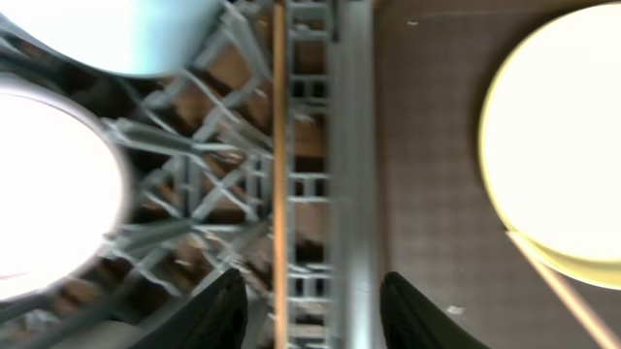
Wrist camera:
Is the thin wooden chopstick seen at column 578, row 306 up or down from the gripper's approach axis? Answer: down
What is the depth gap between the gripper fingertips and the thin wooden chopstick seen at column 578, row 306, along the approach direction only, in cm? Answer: 8.8
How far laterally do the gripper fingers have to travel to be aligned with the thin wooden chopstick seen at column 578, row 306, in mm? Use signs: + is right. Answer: 189
